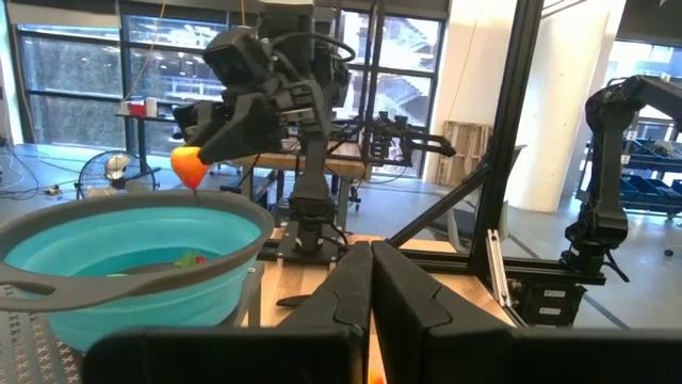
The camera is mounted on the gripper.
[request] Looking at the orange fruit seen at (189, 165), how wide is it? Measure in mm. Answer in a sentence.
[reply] Measured across, the orange fruit seen at (189, 165) comes to 23 mm.
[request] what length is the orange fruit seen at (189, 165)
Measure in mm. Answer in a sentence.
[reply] The estimate for the length of the orange fruit seen at (189, 165) is 36 mm.
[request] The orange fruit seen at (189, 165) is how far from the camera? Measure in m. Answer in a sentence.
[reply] Along the camera's viewing axis, the orange fruit seen at (189, 165) is 0.289 m out.
